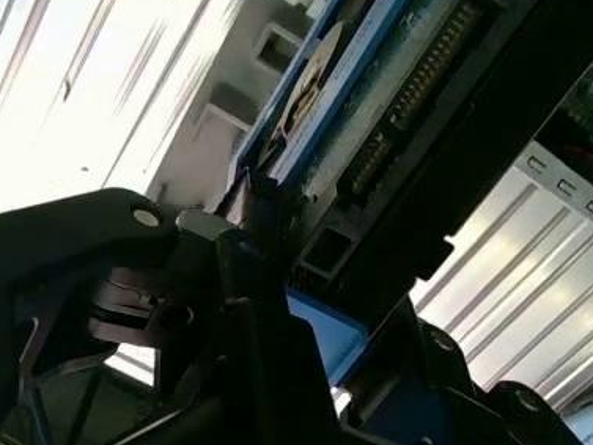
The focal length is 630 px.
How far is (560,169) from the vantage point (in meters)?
0.337

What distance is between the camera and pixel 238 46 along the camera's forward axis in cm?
46.5

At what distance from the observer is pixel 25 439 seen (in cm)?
164.4

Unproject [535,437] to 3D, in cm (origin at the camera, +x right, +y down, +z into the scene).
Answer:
(4.4, 4.0, 11.3)

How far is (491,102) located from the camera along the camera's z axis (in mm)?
113

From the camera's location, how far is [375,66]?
140mm

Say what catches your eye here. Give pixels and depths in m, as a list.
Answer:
- disk (401,77): 0.119 m

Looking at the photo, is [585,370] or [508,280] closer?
[508,280]

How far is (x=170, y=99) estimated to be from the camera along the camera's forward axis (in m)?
0.489

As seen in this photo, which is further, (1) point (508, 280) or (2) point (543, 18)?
(1) point (508, 280)

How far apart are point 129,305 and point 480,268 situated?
0.495m

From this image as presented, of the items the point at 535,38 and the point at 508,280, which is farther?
the point at 508,280

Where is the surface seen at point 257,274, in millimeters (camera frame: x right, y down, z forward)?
(-7, 9, 111)

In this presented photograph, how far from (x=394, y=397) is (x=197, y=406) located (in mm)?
49

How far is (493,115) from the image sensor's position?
11.3 centimetres

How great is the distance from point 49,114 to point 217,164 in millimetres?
138

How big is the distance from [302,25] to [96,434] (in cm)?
142.8

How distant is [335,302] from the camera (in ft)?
0.423
